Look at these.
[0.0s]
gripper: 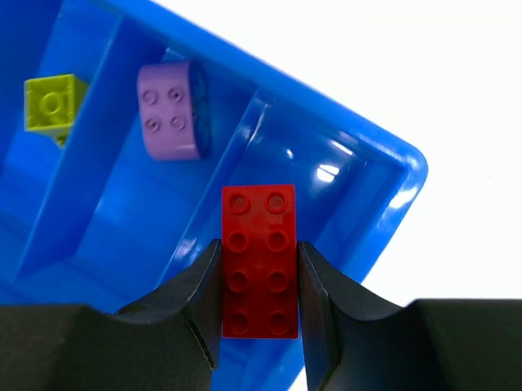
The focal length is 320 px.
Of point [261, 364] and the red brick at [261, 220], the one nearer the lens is the red brick at [261, 220].
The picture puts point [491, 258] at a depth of twenty-three centimetres.
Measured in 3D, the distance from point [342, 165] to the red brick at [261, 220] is eleven centimetres.
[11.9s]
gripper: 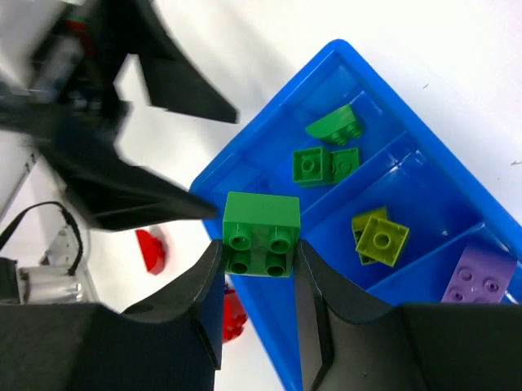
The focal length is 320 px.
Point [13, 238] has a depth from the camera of seventy-one centimetres.
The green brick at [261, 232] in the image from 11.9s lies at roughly thirteen centimetres from the camera.
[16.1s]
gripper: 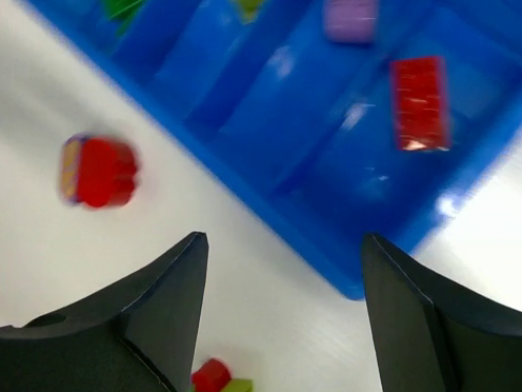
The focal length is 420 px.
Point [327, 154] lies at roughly thirty-two centimetres from the camera.
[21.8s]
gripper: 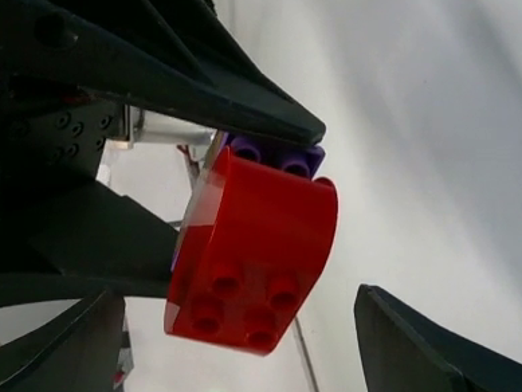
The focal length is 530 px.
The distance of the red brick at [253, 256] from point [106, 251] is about seven centimetres.
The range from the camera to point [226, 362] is fifty-two centimetres.
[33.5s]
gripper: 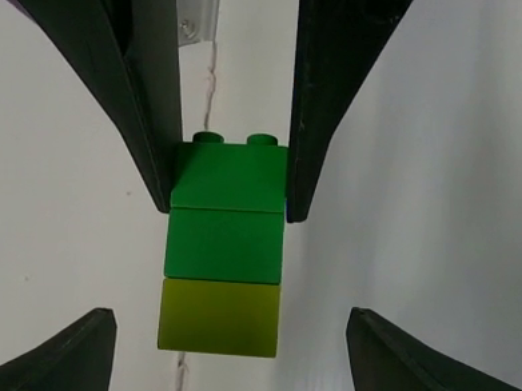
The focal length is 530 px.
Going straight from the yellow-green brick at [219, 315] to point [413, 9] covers twenty-five centimetres.
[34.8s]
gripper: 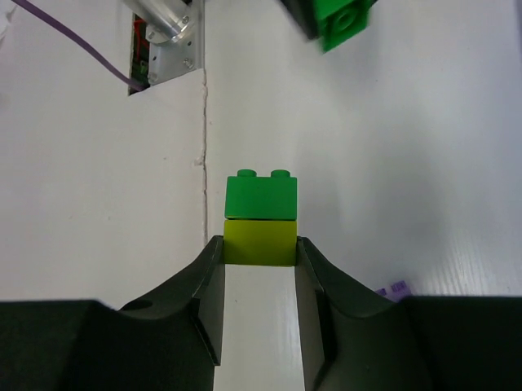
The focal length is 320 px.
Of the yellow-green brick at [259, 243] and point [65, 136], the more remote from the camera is point [65, 136].
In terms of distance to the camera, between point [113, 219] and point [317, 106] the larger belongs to point [113, 219].
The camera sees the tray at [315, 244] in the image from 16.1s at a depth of twenty-five centimetres.
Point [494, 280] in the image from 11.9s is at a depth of twenty-one centimetres.
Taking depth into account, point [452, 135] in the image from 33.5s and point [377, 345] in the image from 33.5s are nineteen centimetres apart.
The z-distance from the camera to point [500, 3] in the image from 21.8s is twenty-six centimetres.
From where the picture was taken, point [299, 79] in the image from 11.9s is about twenty-seven centimetres away.
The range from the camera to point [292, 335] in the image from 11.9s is six centimetres.
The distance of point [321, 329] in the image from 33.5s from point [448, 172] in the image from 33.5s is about eleven centimetres.
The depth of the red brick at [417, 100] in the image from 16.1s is twenty-eight centimetres.
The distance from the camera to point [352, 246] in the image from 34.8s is twenty-nine centimetres.
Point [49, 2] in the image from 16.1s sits thirty-three centimetres from the camera.
